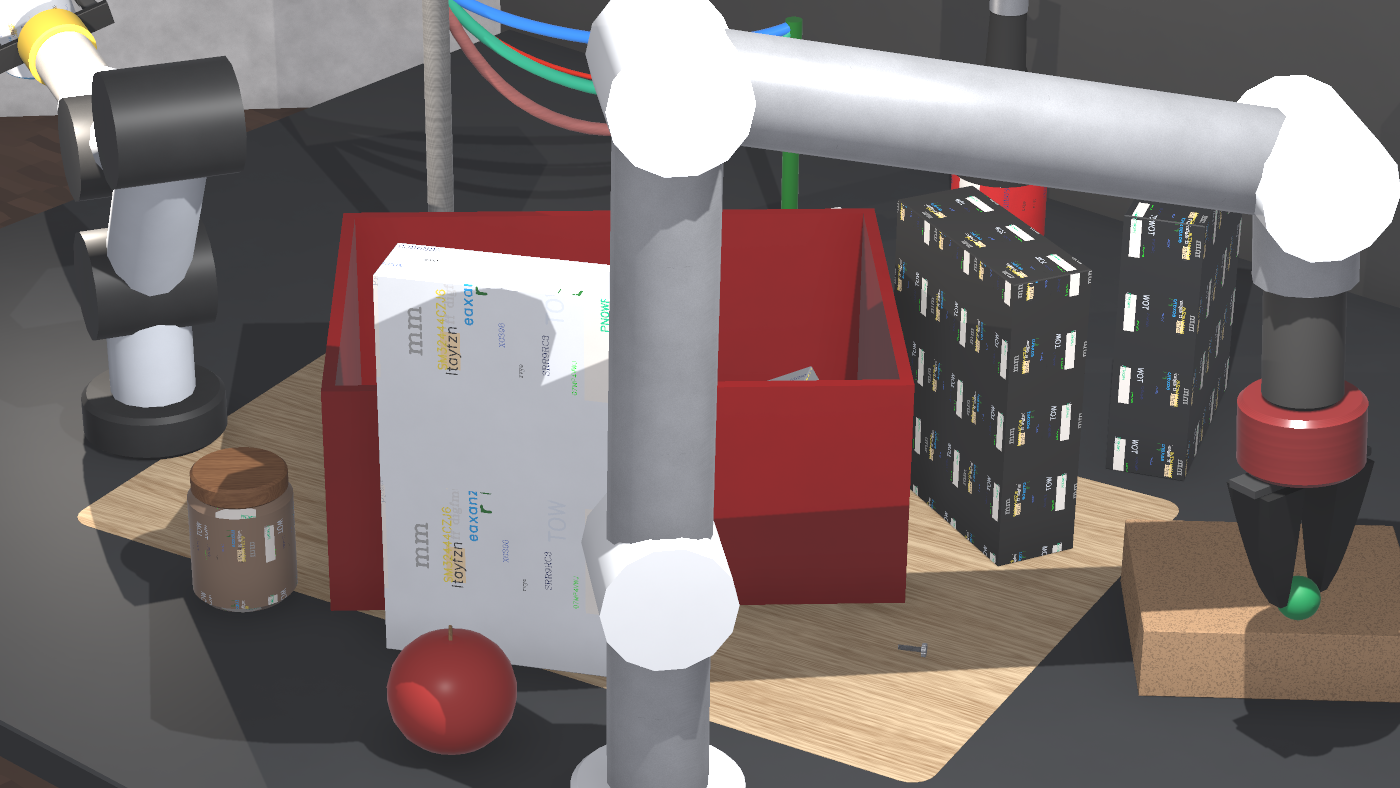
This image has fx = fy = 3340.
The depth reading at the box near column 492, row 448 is 7.2 ft.
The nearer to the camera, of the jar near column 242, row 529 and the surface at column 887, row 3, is the jar near column 242, row 529.
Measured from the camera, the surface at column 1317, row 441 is 6.6 ft away.
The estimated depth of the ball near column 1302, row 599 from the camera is 6.8 ft.
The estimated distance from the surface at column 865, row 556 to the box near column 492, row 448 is 1.0 ft.
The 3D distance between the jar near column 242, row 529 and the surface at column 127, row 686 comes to 0.4 ft.
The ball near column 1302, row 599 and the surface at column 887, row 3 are 3.6 ft apart.
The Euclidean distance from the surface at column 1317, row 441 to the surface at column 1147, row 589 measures 0.9 ft.
